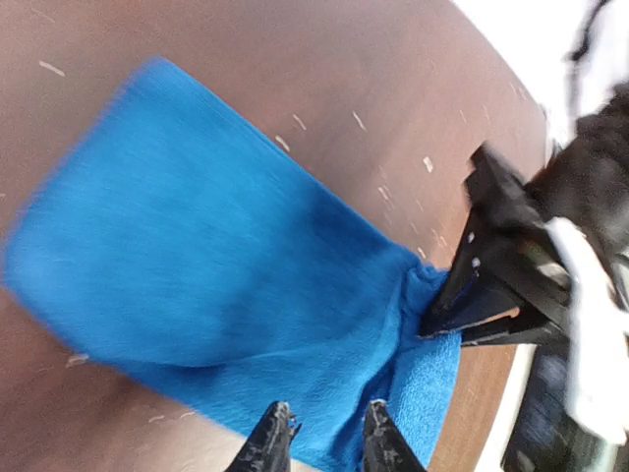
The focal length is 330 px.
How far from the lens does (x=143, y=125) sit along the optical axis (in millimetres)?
142

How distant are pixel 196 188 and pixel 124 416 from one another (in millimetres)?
114

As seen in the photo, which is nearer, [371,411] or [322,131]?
[371,411]

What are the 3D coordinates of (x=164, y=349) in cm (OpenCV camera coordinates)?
(-7.1, 4.6, 13.1)

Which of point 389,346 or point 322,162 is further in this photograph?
point 322,162

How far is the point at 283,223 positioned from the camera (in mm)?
169

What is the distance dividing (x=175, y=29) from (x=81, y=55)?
0.213 feet

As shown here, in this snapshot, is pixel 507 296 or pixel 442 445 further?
pixel 442 445

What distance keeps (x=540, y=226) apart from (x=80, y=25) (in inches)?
10.71

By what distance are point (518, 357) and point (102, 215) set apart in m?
0.341

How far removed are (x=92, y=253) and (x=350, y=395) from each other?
143mm

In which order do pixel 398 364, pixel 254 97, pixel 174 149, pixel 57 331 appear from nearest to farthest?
pixel 57 331 < pixel 174 149 < pixel 398 364 < pixel 254 97

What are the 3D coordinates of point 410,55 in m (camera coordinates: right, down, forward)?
(0.088, -0.191, 0.287)

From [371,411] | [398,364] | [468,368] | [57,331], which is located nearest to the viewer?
[371,411]

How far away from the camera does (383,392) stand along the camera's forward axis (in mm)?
163

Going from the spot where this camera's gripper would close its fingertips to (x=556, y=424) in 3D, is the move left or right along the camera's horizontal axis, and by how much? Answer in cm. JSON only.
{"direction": "right", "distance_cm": 6.1}

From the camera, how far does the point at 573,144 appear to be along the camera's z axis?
0.104m

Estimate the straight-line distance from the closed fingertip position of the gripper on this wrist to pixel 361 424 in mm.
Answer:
80

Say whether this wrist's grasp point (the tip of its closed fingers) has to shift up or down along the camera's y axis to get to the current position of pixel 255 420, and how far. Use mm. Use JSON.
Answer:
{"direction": "down", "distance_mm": 30}

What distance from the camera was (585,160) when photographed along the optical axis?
97 mm

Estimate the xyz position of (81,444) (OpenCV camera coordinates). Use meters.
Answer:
(-0.111, 0.091, 0.104)

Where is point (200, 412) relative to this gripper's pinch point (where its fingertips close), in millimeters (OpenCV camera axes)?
(-59, 25, 41)

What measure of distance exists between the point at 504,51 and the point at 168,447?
66.7cm

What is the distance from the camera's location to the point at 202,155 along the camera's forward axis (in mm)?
154

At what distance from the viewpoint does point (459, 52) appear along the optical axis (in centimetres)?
34.9

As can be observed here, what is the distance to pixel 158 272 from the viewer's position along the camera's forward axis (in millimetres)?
133

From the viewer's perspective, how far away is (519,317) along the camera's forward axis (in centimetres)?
13.6
